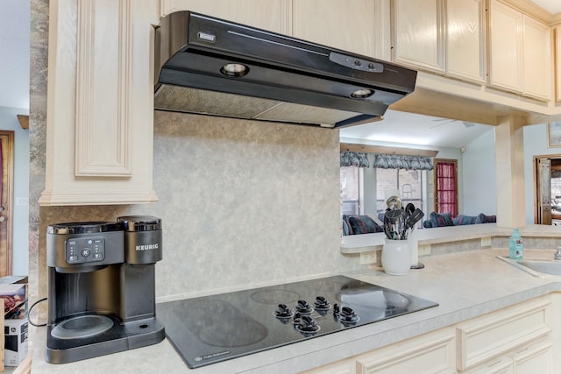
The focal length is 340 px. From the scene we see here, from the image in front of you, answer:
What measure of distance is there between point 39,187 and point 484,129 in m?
9.84

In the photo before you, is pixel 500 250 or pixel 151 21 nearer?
pixel 151 21

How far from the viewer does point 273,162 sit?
1.57 metres

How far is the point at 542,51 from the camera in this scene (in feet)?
7.04

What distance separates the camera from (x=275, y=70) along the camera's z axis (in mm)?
1060

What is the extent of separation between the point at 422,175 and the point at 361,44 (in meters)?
8.13

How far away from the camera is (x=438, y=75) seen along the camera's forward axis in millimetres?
1650

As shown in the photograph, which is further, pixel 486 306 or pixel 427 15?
pixel 427 15

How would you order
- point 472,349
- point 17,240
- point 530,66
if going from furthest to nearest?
point 17,240, point 530,66, point 472,349

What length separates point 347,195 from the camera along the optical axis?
25.8 feet

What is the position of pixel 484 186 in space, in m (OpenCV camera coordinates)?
(5.33, -0.02, 8.98)

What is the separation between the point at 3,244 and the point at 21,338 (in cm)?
346

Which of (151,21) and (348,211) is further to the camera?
(348,211)

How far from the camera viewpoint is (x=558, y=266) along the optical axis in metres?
2.01

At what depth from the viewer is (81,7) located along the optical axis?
0.93 m

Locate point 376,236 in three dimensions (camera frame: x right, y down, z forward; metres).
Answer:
(0.60, 0.31, 2.17)

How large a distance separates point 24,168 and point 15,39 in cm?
235

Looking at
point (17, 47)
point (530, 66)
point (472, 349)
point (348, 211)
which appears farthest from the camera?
point (348, 211)

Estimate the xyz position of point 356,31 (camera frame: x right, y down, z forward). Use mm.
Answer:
(305, -629, 1385)

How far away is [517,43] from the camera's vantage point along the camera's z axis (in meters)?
1.99

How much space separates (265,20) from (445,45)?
3.19ft

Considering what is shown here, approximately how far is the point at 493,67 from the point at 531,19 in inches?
22.6

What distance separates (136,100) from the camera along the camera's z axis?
990 millimetres
